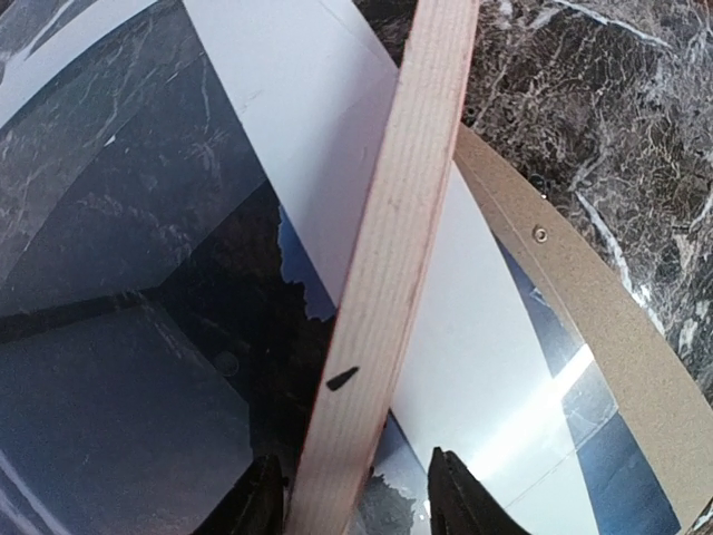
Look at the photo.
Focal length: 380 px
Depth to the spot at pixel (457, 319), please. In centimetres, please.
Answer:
10.8 cm.
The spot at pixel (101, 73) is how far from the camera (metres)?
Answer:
0.109 m.
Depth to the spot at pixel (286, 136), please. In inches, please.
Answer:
4.2 in.
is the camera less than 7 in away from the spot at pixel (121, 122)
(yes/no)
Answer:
Yes.
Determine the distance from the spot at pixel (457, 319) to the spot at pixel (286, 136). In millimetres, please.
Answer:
73 mm.
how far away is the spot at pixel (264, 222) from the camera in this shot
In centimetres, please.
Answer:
10.8 cm.
